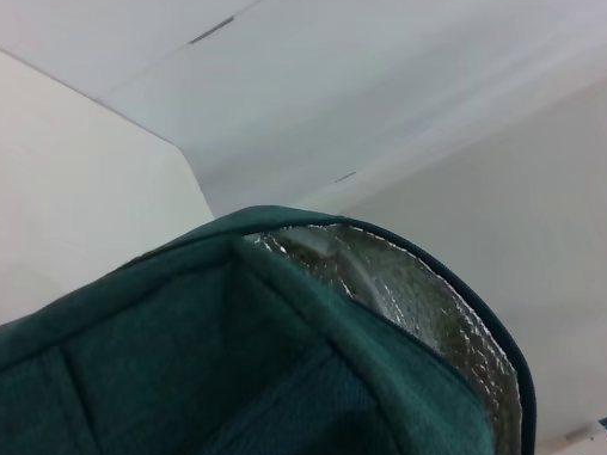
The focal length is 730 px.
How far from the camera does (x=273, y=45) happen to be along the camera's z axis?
0.697 meters

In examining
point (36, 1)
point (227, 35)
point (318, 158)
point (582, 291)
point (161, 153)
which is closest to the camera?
point (36, 1)

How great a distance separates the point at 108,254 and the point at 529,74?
0.890 meters

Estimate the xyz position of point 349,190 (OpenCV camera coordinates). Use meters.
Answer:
(0.089, -0.072, 1.415)

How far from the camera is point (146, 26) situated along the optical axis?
569 millimetres

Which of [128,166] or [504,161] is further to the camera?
[504,161]

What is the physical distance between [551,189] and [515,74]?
0.389 metres

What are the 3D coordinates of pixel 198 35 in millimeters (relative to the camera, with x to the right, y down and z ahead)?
(-88, -161, 617)

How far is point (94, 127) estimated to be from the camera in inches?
24.28

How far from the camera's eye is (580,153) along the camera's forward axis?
4.851 ft

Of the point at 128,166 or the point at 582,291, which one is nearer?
the point at 128,166

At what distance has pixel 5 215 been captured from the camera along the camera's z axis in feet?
1.391

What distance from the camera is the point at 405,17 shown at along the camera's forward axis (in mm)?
774

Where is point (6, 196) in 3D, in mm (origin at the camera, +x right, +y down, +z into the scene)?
(-178, -19, 434)

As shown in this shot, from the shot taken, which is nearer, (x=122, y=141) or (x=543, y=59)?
(x=122, y=141)

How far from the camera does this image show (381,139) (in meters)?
1.177

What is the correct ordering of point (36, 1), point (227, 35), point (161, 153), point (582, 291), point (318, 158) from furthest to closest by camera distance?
point (582, 291) → point (318, 158) → point (161, 153) → point (227, 35) → point (36, 1)

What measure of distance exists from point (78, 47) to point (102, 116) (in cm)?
9.9

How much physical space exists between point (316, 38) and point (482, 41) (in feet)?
1.046

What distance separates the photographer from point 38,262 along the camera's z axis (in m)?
0.436

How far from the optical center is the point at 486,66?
106.2cm

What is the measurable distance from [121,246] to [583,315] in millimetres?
1176

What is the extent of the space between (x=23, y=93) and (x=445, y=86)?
2.244 feet
